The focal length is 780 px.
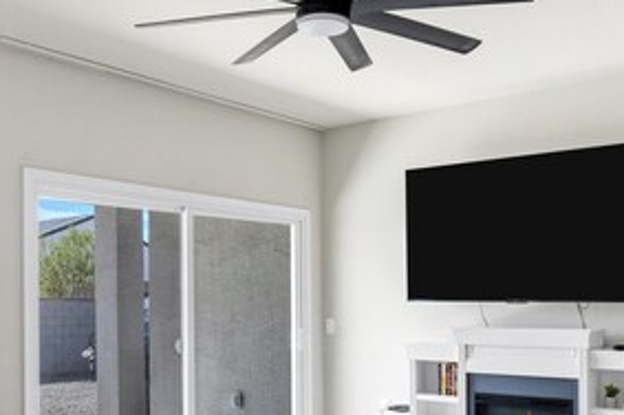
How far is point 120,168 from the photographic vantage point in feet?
16.4

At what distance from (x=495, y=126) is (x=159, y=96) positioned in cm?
237

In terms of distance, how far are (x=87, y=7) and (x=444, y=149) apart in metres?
2.96

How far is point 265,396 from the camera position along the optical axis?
19.6ft

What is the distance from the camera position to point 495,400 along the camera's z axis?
5.14 m

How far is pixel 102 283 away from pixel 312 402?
2.23 metres

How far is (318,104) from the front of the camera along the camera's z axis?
5.83 m

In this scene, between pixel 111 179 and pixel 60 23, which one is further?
pixel 111 179

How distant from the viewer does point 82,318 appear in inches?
186

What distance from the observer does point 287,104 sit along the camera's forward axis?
19.1 ft

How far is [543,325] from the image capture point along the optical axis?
5256 millimetres

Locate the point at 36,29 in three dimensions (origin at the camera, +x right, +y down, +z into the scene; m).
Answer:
(-1.45, -0.92, 4.20)

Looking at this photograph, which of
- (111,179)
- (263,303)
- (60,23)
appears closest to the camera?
(60,23)

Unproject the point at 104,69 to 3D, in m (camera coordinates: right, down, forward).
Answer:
(-1.27, -0.83, 4.86)

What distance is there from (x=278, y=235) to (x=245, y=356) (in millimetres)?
1041

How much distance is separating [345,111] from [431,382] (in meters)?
2.14

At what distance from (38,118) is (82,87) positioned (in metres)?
0.39

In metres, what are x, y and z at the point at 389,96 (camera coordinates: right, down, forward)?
(0.54, -0.77, 5.64)

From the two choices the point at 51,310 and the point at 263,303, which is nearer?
the point at 51,310

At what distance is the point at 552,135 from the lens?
17.9 ft

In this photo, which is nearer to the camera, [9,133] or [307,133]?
[9,133]

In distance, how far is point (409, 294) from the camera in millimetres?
5691

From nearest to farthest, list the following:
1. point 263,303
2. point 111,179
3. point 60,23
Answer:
point 60,23, point 111,179, point 263,303
